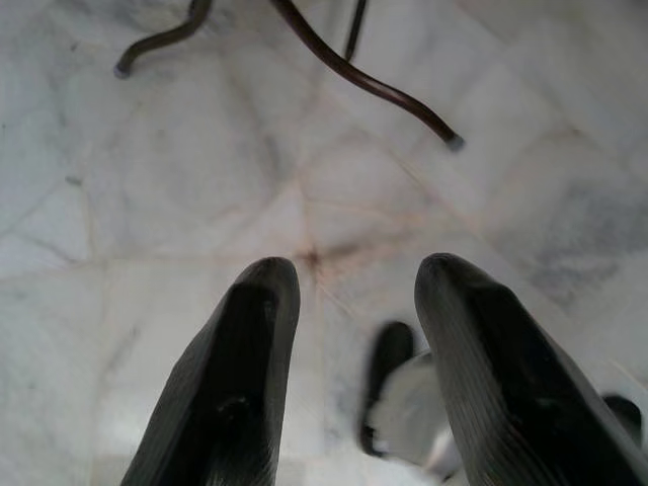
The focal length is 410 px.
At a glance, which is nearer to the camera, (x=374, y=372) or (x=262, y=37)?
(x=374, y=372)

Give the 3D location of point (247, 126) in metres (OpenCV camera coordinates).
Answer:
(-0.148, -0.210, 0.757)

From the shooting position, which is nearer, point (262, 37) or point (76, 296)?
point (76, 296)

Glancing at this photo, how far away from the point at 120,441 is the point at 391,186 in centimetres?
59.6

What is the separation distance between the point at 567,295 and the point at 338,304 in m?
0.36

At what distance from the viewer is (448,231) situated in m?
0.68

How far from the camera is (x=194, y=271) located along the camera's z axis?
0.69m

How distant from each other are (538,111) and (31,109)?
995 millimetres

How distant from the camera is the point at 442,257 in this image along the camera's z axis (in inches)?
3.79

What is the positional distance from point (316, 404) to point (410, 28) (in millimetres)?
710

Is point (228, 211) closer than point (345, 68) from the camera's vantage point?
No

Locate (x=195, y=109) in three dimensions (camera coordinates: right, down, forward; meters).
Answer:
(-0.252, -0.250, 0.787)

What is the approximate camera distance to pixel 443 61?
79.4cm

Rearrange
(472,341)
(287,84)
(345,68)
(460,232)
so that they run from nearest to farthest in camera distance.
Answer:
(472,341)
(345,68)
(460,232)
(287,84)

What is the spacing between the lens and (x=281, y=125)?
746 mm

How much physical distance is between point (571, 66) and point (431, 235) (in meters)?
0.49

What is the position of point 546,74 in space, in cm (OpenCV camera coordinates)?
(43.3, -33.1, 81.9)

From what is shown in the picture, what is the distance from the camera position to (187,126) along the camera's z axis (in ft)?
2.55

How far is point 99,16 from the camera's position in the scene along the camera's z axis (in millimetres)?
847

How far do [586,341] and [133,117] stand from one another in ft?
2.89

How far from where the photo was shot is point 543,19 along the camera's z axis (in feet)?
2.75

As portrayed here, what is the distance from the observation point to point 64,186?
2.505ft

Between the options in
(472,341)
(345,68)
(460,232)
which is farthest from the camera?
(460,232)
